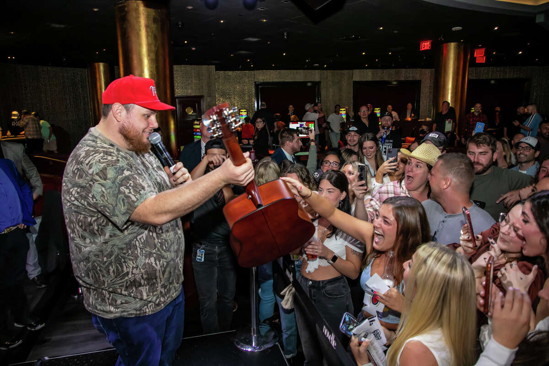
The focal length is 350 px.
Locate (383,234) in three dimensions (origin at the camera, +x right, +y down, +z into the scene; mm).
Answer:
(618, 290, 2006)

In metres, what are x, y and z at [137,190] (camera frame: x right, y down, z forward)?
(-0.60, 0.03, 1.55)

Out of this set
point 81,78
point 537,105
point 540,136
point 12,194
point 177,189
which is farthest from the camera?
point 537,105

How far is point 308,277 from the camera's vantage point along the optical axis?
8.28 feet

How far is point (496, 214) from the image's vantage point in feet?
10.7

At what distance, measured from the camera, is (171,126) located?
5906mm

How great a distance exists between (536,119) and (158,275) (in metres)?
9.84

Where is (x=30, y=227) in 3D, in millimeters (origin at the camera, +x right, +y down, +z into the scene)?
(-3124, 566, 4520)

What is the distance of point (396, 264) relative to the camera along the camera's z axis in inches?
77.3

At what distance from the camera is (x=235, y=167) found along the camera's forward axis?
57.8 inches

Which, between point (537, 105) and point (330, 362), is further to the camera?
point (537, 105)

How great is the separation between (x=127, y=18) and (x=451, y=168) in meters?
4.96

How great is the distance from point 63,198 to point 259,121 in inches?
284

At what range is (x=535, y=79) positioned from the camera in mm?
17531

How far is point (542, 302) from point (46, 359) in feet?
9.46

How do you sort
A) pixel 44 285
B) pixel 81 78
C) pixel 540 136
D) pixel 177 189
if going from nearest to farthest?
1. pixel 177 189
2. pixel 44 285
3. pixel 540 136
4. pixel 81 78

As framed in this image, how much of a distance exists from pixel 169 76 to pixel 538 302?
216 inches

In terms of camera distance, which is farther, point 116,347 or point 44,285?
point 44,285

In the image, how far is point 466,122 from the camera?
10.7 meters

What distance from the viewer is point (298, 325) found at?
2.49 m

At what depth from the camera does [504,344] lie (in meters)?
1.16

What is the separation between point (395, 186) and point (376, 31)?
7305 millimetres

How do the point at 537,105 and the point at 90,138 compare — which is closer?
the point at 90,138
